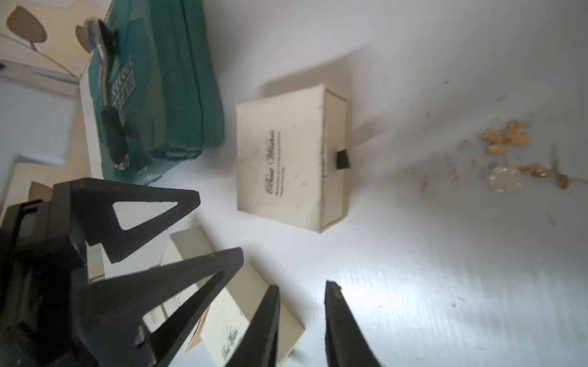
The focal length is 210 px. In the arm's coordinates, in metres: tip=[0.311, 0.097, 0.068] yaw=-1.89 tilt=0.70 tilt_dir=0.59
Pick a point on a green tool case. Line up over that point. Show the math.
Green tool case: pixel (158, 109)
Going straight down, the gripper lands at: (345, 253)
Gap right in the image ≈ -0.156 m
Gap up in the image ≈ 0.105 m
Image right, in the arm's axes = (cos(yaw), sin(yaw)) = (cos(-1.89), sin(-1.89)) = (-0.314, -0.949)
Image up, in the arm's axes = (-sin(yaw), cos(yaw)) = (0.949, -0.314)
Move = gap right × image right + gap up × image up = -0.156 × (-0.314, -0.949) + 0.105 × (0.949, -0.314) = (0.149, 0.115) m
Target = tip + move = (0.311, 0.097) + (0.149, 0.115) = (0.460, 0.212) m
Length of the move = √(0.149² + 0.115²) = 0.188 m
Lined up to begin with (within 0.02 m)? 0.188 ≥ 0.02, so no
